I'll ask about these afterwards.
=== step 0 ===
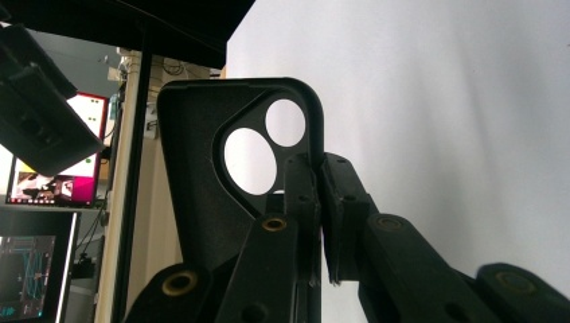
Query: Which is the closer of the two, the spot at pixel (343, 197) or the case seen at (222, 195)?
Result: The spot at pixel (343, 197)
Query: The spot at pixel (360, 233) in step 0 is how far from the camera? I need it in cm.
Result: 7.8cm
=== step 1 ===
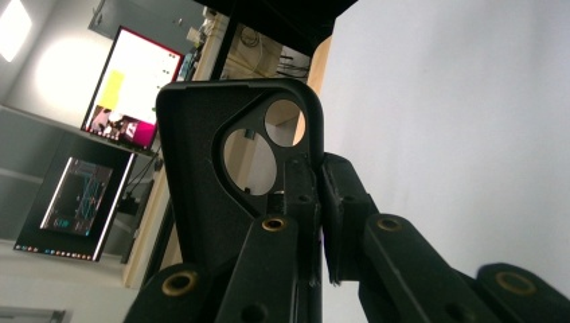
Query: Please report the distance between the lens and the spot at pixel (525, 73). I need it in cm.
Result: 24.2cm
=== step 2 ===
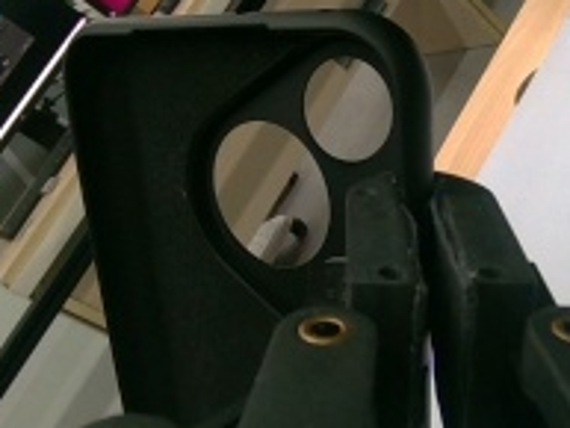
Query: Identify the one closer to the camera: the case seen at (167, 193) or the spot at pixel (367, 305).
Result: The spot at pixel (367, 305)
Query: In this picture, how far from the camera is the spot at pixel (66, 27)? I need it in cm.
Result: 168.6cm
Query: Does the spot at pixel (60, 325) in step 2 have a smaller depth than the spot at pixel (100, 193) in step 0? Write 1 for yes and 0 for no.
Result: 1
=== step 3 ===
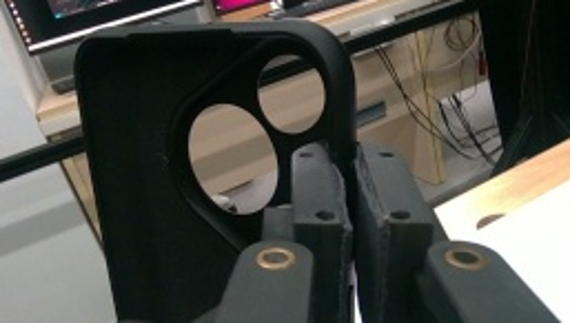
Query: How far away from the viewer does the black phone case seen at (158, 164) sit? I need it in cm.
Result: 15.6cm
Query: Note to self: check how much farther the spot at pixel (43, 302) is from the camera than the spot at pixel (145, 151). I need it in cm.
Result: 123.1cm
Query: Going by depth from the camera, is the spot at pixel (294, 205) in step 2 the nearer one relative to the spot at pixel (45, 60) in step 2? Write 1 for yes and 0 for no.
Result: 0
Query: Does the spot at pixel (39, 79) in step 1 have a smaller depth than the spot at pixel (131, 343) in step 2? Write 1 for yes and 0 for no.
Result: 0
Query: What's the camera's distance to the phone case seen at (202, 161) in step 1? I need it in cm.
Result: 14.9cm
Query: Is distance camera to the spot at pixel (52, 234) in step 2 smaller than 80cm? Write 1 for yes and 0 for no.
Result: 0
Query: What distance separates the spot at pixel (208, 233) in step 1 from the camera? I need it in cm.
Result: 16.2cm
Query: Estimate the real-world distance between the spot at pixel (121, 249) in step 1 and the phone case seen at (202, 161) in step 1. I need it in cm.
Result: 210.4cm
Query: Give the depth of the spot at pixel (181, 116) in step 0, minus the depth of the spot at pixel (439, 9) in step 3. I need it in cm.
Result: -112.8cm
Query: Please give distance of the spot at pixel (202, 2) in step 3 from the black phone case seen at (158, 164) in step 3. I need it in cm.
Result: 169.0cm
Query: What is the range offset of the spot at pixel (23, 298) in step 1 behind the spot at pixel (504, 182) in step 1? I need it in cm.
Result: 82.1cm
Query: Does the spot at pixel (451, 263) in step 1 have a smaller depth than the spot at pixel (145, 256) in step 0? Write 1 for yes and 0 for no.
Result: 1
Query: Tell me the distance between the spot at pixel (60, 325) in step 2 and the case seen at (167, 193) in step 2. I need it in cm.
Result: 132.0cm
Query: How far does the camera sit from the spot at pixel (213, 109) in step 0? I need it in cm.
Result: 13.9cm
